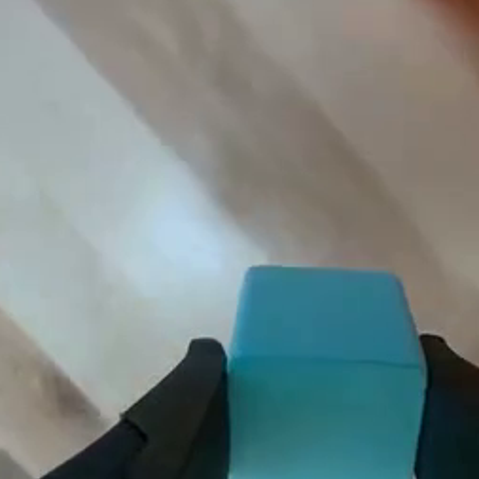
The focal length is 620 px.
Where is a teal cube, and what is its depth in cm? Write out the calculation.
Position in the image: (322, 389)
Opposite edges: (230, 382), (424, 394)
Size in pixels = √((424 − 230)² + (394 − 382)²) = 194 px
Physical size ≈ 2.9 cm
Distance from the camera = focal length × physical size ÷ size in pixels = 620 × 2.9 ÷ 194 = 9.3 cm
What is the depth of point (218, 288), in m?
0.22
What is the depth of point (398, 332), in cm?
9.6
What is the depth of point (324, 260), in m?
0.21
